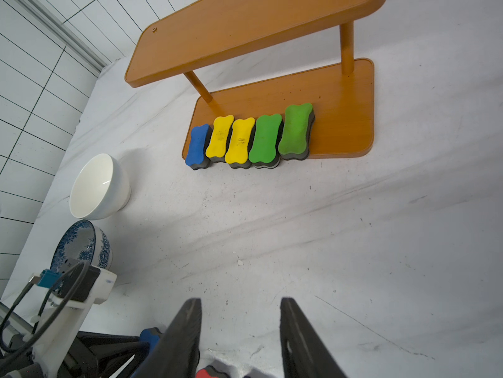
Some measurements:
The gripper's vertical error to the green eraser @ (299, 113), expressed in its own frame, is 46 mm up.
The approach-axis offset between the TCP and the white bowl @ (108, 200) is 255 mm.
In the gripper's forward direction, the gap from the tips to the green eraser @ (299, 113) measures 231 mm.
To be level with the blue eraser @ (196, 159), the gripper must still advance 259 mm.
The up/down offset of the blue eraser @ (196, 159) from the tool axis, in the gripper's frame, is 24 mm down.
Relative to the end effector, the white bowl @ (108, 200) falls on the left.
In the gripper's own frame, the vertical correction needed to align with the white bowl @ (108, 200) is 91 mm down.
